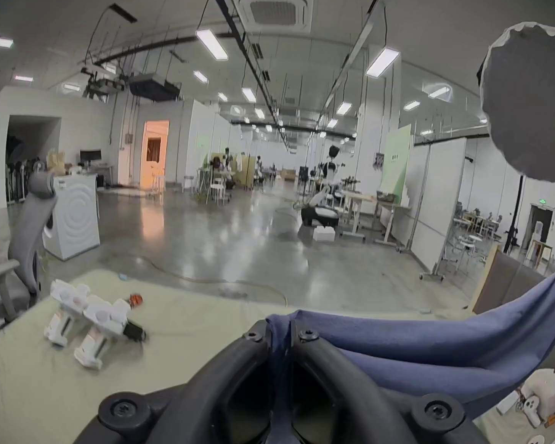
From the lens, the spot at pixel 121,80 is about 4.8m away.
Between the spot at pixel 389,185 and the spot at pixel 399,258, the one that comes first in depth is the spot at pixel 399,258.
Along the camera's viewing axis, the spot at pixel 421,164 is 2.9m out.
